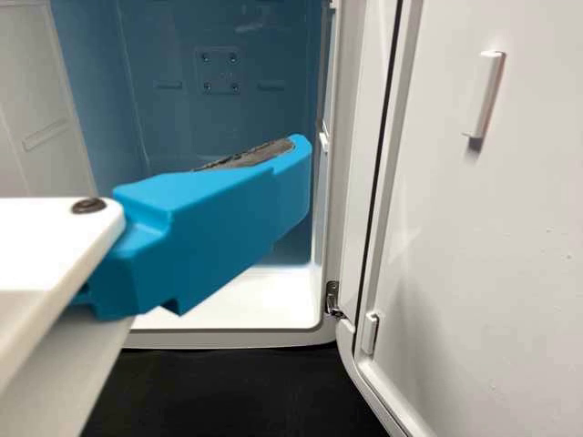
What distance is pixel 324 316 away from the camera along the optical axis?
0.338 m

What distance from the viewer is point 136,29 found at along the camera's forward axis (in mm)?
403

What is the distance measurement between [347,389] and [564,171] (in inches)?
9.44

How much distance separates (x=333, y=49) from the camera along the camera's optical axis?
246 millimetres

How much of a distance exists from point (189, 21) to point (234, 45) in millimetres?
48

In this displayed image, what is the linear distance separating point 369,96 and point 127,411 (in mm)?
289

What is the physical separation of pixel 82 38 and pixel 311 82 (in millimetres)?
222

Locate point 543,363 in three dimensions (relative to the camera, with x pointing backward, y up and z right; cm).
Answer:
(-16.7, -6.0, 10.6)

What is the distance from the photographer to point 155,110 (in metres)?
0.443

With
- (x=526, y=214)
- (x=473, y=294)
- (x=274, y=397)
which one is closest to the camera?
(x=526, y=214)

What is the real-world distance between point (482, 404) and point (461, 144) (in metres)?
0.131

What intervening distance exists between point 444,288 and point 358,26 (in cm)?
15.6

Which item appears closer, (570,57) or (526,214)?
(570,57)

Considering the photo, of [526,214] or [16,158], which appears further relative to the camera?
[16,158]

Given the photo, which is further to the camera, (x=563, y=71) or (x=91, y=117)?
(x=91, y=117)

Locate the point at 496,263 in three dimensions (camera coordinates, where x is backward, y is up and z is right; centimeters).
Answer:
(-17.8, -2.0, 9.3)

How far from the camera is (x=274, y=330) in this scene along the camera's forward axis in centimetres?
34.5

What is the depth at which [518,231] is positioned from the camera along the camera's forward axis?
0.165 m

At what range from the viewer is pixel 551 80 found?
0.466 feet

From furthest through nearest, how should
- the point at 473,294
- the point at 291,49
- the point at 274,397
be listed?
1. the point at 291,49
2. the point at 274,397
3. the point at 473,294

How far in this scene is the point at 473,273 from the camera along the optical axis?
7.54 inches

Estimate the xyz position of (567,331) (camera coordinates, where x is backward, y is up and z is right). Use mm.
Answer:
(-154, -43, 108)

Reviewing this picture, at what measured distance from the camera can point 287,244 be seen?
16.30 inches
